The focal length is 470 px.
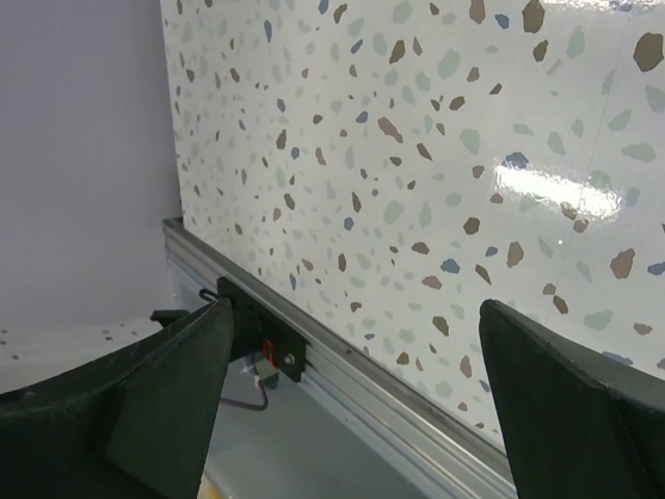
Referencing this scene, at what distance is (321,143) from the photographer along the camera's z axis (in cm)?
46.1

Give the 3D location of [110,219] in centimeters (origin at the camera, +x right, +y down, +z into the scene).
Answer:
(-35.1, -4.8, 76.1)

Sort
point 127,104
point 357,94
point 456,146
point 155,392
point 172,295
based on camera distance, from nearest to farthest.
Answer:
point 155,392, point 456,146, point 357,94, point 127,104, point 172,295

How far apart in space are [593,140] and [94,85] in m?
0.658

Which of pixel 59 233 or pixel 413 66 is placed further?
pixel 59 233

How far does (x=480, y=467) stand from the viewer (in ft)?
1.331

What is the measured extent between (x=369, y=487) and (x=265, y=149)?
414 millimetres

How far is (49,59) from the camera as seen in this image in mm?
633

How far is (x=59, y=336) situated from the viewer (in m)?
0.458

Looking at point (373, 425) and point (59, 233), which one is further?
point (59, 233)

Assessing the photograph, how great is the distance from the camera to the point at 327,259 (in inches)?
19.81

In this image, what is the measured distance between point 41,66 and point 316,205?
434 millimetres

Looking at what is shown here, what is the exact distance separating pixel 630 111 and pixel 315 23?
280 millimetres

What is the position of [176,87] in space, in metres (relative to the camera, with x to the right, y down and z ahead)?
(-0.218, -0.227, 0.670)

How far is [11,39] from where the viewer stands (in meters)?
0.601

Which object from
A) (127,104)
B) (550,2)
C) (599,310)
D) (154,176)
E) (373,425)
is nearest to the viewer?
(550,2)

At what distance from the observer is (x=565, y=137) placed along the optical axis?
0.283 meters

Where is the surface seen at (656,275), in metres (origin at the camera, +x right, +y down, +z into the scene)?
(0.189, 0.015, 0.262)

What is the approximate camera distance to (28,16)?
0.603 m

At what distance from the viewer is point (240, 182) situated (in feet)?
1.964

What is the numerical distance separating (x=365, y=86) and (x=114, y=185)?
1.666ft

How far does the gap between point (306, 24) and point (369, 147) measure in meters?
0.132

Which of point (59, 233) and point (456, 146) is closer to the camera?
point (456, 146)
